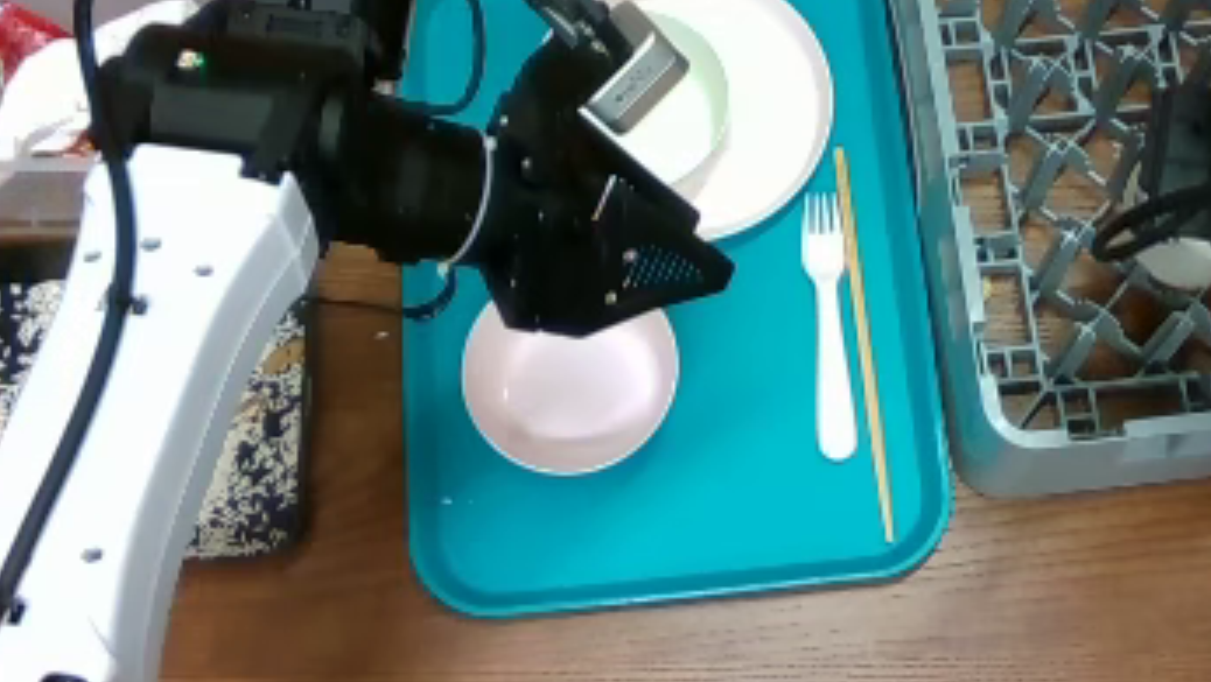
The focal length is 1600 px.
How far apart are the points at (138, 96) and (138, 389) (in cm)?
10.9
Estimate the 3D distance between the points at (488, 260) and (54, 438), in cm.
22.0
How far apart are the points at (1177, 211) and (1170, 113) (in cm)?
4.3
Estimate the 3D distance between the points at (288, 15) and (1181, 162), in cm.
37.5
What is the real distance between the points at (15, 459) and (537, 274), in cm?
22.0
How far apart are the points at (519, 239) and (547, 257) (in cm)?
2.3
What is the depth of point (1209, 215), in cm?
69.0
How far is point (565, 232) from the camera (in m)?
0.618
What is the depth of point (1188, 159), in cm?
69.3
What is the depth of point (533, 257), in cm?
62.2
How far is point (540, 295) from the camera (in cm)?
62.9
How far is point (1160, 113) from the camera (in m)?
0.716
